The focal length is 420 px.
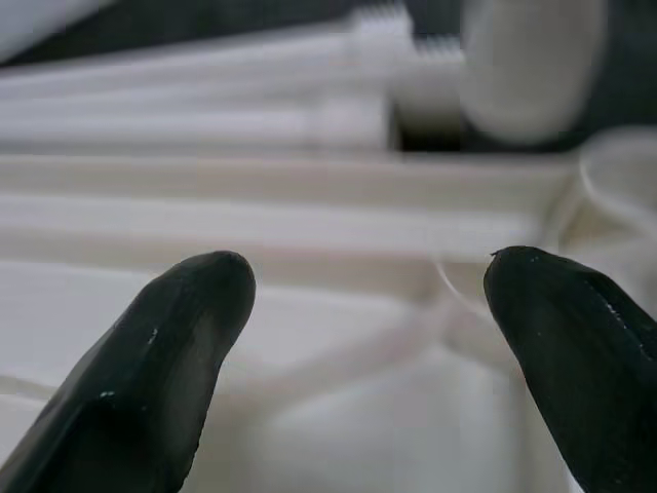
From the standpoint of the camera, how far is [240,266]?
9.0 centimetres

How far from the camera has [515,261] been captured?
0.291ft

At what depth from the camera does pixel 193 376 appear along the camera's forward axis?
6.6 cm

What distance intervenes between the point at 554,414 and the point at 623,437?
0.058ft

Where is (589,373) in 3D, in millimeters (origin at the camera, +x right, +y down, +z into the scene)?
(39, 19, 63)

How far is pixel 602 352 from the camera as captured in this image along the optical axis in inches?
2.39

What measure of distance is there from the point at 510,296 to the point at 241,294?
2.21 inches

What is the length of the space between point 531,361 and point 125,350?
2.82 inches

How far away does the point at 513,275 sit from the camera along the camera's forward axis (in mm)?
87

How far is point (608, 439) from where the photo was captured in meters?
0.061

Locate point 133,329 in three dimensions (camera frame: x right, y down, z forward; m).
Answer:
(-0.030, 0.012, 0.063)

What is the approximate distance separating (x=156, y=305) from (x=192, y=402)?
0.054 ft

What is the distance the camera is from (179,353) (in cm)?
6.3

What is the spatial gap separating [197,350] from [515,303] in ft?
0.204

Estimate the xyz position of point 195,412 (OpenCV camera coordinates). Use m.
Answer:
(-0.022, 0.027, 0.067)

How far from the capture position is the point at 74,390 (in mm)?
55

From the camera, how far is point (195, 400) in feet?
0.218

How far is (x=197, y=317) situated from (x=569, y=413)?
6.4cm
